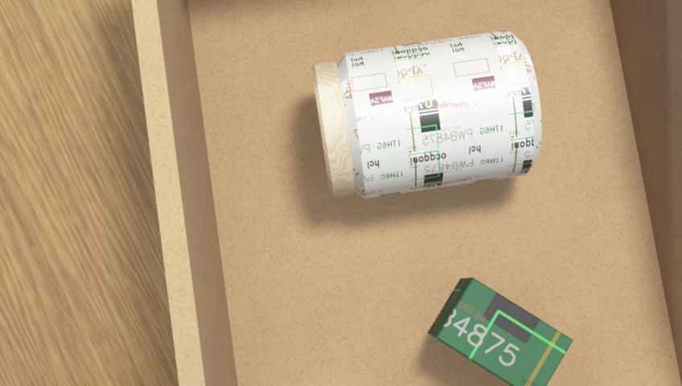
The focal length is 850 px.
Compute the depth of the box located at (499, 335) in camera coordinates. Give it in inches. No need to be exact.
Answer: 19 inches
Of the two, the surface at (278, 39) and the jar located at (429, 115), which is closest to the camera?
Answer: the jar located at (429, 115)
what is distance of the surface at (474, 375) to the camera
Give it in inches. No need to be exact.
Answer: 21 inches
